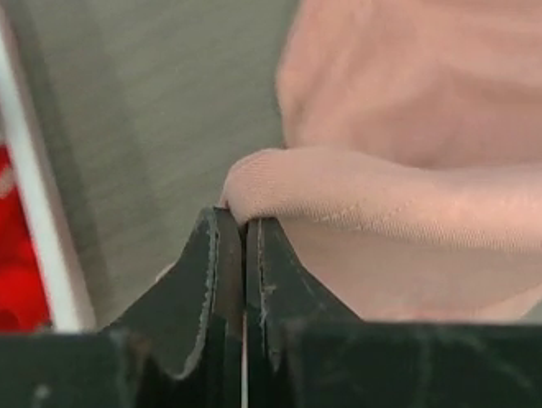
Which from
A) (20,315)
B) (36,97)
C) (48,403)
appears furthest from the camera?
(36,97)

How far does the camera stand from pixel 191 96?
46.4 cm

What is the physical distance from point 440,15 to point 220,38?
0.157 meters

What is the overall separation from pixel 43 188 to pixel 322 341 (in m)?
0.356

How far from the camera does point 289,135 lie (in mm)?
435

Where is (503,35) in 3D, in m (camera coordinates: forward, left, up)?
(0.412, -0.151, 0.109)

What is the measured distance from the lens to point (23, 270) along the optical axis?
0.369 metres

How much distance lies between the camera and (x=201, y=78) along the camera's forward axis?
18.34 inches

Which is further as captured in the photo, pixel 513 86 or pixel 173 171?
pixel 173 171

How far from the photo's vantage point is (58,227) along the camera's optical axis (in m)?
0.379

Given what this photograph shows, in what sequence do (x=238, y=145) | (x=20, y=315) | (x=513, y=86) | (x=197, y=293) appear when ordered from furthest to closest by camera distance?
(x=238, y=145) > (x=513, y=86) > (x=20, y=315) > (x=197, y=293)

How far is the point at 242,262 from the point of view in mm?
112

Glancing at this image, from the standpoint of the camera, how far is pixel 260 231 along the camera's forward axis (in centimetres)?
12.8

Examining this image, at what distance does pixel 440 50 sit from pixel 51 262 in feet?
0.896

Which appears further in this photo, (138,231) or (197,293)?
(138,231)

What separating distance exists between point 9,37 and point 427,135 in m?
0.306

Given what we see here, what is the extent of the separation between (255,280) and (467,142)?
0.333 meters

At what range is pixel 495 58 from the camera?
1.344 feet

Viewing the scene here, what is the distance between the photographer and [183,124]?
0.462 metres

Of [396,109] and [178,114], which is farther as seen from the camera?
[178,114]

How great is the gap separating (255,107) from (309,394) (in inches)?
16.80

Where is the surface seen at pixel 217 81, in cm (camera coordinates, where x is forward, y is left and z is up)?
(46.3, 3.9, 8.9)

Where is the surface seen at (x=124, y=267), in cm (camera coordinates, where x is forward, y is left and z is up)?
(45.1, 10.2, -4.3)
